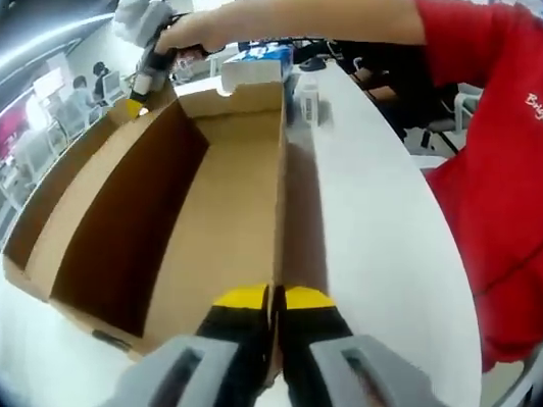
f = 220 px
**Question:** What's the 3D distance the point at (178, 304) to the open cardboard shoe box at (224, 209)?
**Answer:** 0.111 meters

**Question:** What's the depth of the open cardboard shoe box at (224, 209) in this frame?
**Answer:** 0.228 meters

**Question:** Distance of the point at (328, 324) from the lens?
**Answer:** 0.072 meters

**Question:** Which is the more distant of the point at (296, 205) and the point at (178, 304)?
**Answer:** the point at (296, 205)

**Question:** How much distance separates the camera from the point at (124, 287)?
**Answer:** 0.159 meters

